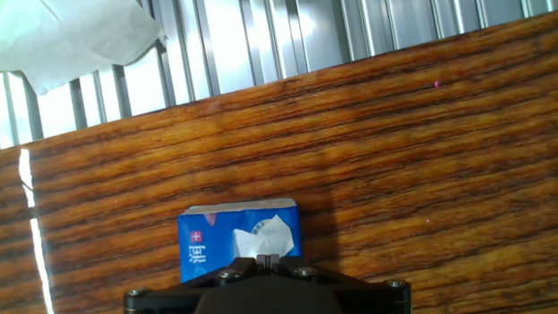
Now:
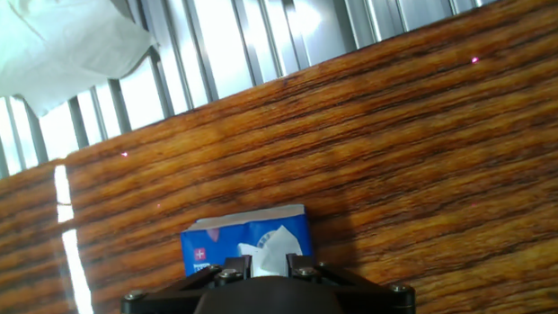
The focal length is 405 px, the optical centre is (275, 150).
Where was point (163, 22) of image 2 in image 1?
[172, 16]
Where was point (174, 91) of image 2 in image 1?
[177, 82]
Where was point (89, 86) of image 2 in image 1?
[92, 70]
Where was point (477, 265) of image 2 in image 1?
[444, 265]
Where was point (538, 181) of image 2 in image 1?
[501, 192]
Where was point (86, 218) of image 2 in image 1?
[77, 197]
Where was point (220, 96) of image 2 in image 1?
[222, 92]
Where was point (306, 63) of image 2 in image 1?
[305, 68]
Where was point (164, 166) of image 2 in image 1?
[161, 153]
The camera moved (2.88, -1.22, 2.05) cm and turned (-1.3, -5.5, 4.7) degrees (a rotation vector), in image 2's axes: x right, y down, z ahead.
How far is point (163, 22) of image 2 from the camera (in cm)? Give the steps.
Same point in image 1: (172, 16)
Lens distortion: small
Corrected for the turn = (172, 16) rotated by (1.3, 5.5, -4.7) degrees = (201, 16)
Parallax in x = 201 − 163 = 38 px
Pixels from centre = 201 − 275 = -74 px
Depth = (focal length × move right − pixels from centre × move ahead) / parallax = (405 × 2.88 − (-74) × 2.05) / 38 = (1166.4 − (-151.7)) / 38 = 1318.1 / 38 = 34.7 cm
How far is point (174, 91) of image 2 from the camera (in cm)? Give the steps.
Same point in image 1: (177, 82)
Lens distortion: small
Corrected for the turn = (177, 82) rotated by (1.3, 5.5, -4.7) degrees = (212, 80)
Parallax in x = 212 − 174 = 38 px
Pixels from centre = 212 − 275 = -63 px
Depth = (focal length × move right − pixels from centre × move ahead) / parallax = (405 × 2.88 − (-63) × 2.05) / 38 = (1166.4 − (-129.15)) / 38 = 1295.55 / 38 = 34.1 cm
